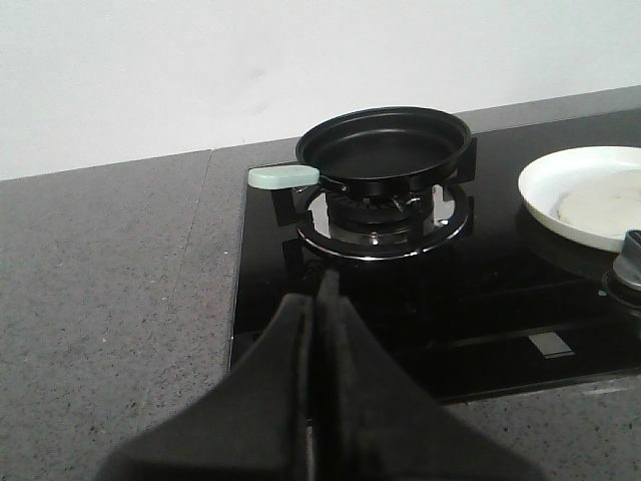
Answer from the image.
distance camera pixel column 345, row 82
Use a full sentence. Along the camera's viewing axis, pixel column 345, row 82 is 0.726 m out.
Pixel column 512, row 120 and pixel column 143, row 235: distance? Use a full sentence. distance from pixel column 512, row 120 to pixel column 143, row 235 is roughly 0.524 m
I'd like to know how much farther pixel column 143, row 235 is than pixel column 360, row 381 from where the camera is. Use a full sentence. The distance from the camera to pixel column 143, row 235 exceeds that to pixel column 360, row 381 by 0.482 m.
